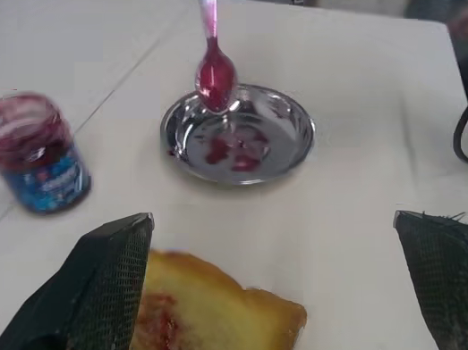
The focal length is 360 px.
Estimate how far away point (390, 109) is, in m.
0.384
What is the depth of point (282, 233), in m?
0.274
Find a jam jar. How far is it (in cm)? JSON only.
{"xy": [31, 152], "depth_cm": 23.4}
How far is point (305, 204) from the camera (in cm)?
29.4
